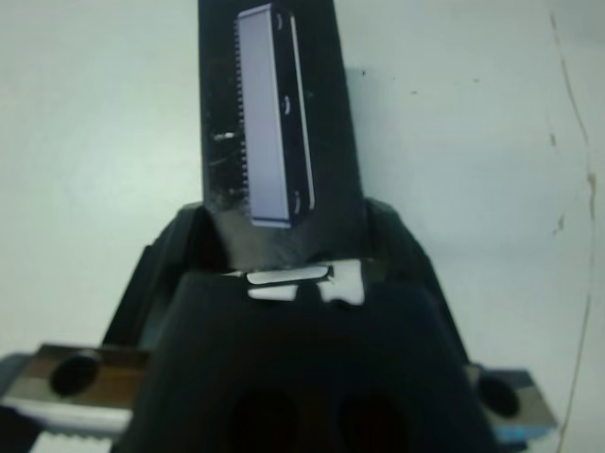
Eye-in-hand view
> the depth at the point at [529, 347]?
The point at [529, 347] appears at a camera distance of 160 millimetres.
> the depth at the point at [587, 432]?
The point at [587, 432] appears at a camera distance of 159 millimetres.
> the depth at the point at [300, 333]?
The point at [300, 333] appears at a camera distance of 49 millimetres.
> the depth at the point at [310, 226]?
The point at [310, 226] appears at a camera distance of 99 millimetres.
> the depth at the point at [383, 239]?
The point at [383, 239] appears at a camera distance of 88 millimetres.
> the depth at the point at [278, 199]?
The point at [278, 199] appears at a camera distance of 97 millimetres.
